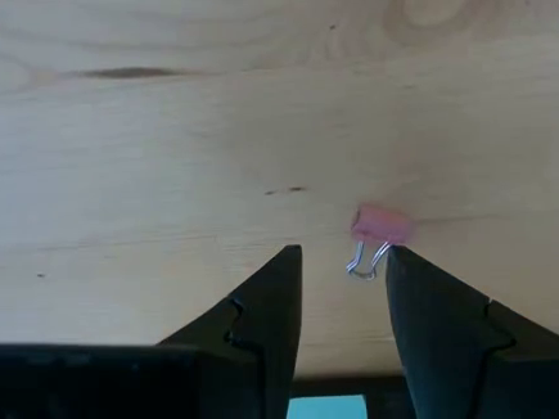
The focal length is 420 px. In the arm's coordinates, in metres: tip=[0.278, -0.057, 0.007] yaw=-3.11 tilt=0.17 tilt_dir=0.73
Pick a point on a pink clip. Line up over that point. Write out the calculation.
Pink clip: at (378, 229)
Spot straight below the gripper: (349, 235)
Gap right in the image ≈ 0.008 m
Gap up in the image ≈ 0.003 m
Image right, in the arm's axes = (cos(yaw), sin(yaw)) = (cos(-3.11), sin(-3.11)) = (-1.000, -0.032)
Image up, in the arm's axes = (-sin(yaw), cos(yaw)) = (0.032, -1.000)
Move = gap right * image right + gap up * image up = 0.008 * (-1.000, -0.032) + 0.003 * (0.032, -1.000) = (-0.008, -0.003) m
New position = tip + move = (0.278, -0.057) + (-0.008, -0.003) = (0.270, -0.060) m
Length of the move = sqrt((-0.008)^2 + (-0.003)^2) = 0.009 m
Lined up already (within 0.02 m)? 0.009 < 0.02, so yes
